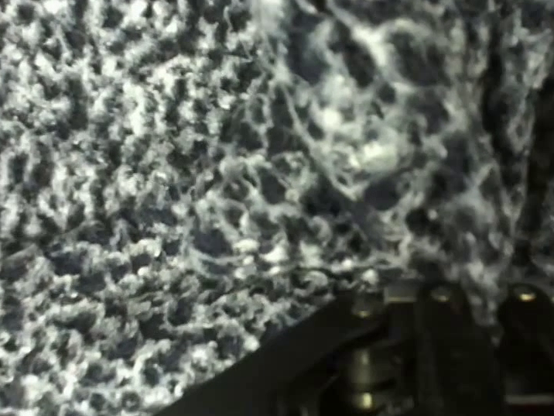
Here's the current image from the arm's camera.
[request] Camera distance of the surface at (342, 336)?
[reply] 10.8 cm.
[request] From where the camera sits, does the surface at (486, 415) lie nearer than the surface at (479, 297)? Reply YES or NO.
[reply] YES.
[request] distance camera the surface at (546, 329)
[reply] 10.1 cm.
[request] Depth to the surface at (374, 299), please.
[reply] 12.1 cm.
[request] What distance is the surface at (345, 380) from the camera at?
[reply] 12.2 cm.
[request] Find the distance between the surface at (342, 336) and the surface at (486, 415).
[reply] 3.5 cm.
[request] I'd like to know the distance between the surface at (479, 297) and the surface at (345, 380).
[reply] 3.6 cm.
